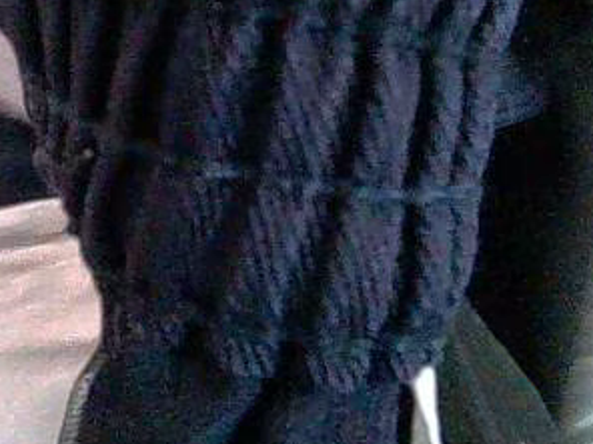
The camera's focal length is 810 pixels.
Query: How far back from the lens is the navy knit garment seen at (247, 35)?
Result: 5.9 centimeters.
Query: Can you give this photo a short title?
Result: Close-up of a dark ribbed knit
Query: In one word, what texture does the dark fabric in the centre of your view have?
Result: Ribbed
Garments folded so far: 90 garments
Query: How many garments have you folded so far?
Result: I have folded 90 garments so far.
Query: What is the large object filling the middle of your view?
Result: Dark navy knitted fabric
